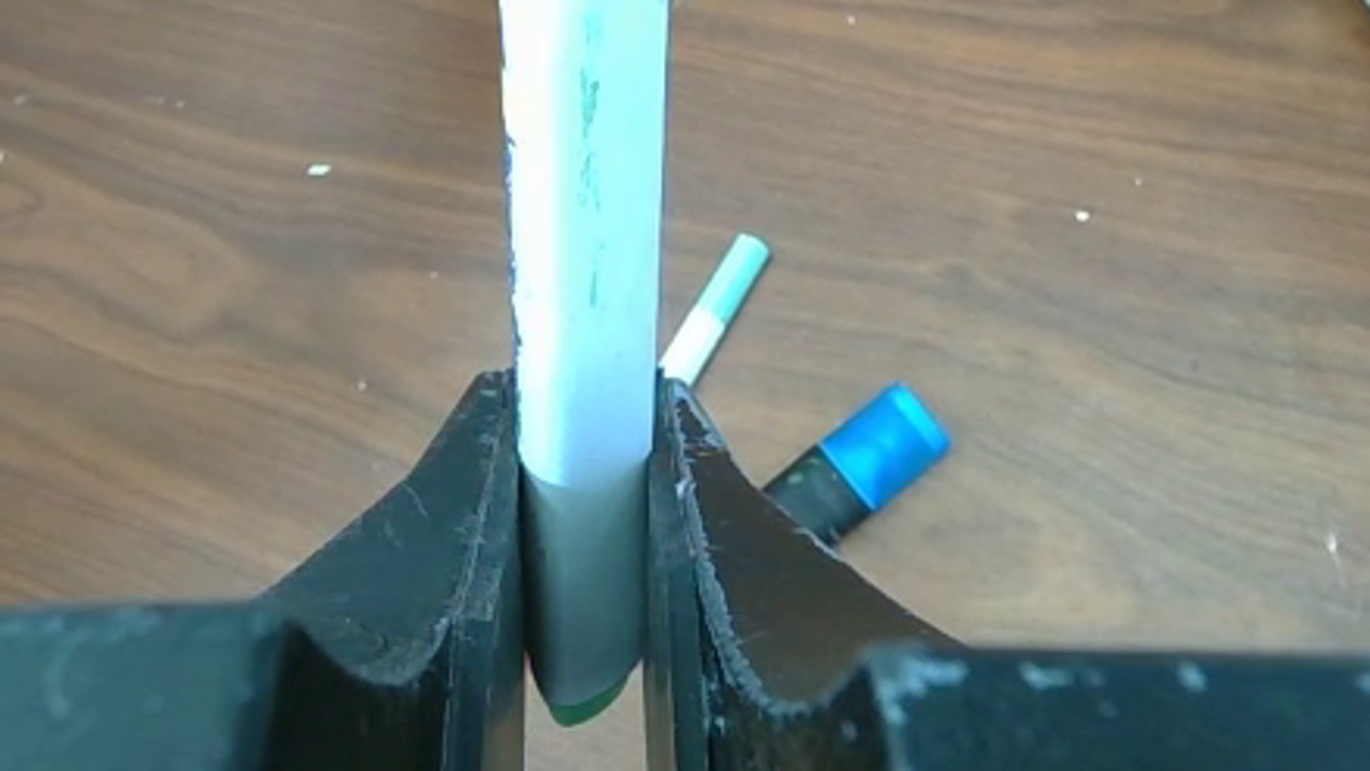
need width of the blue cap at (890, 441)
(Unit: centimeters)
3.3 centimeters

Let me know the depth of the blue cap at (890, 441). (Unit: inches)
14.8 inches

